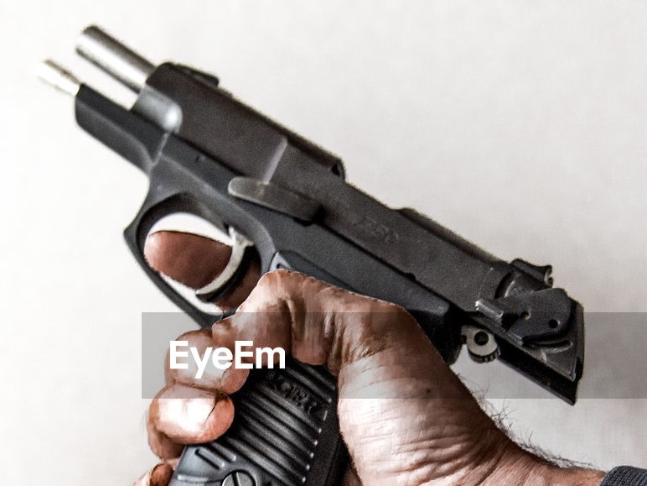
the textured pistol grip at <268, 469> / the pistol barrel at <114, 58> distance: 187 mm
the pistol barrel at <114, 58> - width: 13 mm
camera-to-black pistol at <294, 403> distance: 531 mm
